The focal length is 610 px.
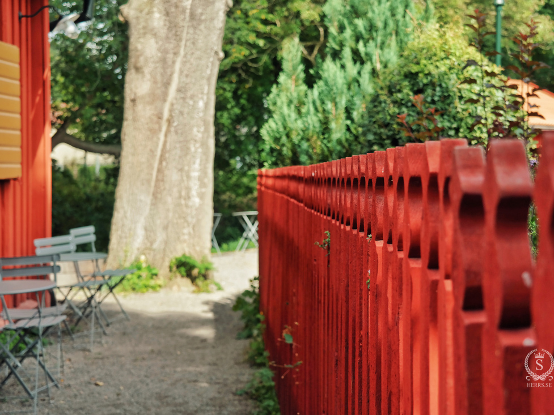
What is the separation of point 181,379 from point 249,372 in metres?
0.65

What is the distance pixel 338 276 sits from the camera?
2.25m

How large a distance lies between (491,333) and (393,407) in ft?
2.14

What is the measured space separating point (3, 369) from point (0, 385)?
842 millimetres

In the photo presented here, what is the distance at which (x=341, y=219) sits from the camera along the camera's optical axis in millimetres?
2296

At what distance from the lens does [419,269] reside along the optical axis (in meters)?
1.20

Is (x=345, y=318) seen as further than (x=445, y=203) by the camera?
Yes

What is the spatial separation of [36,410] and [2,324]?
1994mm

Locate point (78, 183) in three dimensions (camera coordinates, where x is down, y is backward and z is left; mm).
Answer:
(-743, -18656, 6046)

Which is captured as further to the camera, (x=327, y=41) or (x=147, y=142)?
(x=327, y=41)

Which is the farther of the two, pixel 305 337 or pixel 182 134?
pixel 182 134

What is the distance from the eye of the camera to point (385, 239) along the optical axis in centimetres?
150

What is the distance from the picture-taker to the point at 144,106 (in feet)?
33.5

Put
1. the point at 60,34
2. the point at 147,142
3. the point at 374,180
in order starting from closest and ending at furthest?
the point at 374,180, the point at 147,142, the point at 60,34

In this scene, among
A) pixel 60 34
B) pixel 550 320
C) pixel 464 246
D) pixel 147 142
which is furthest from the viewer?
pixel 60 34

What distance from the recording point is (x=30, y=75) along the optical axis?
26.4 feet

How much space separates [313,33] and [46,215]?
13.0 meters

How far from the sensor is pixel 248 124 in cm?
1899

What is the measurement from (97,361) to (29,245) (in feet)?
7.63

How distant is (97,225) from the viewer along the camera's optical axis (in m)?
17.1

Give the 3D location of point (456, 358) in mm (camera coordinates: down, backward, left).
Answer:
(221, -903, -263)

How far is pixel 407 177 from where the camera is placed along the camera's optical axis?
4.08 feet

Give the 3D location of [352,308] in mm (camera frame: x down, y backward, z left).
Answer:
(318, -1941, -240)
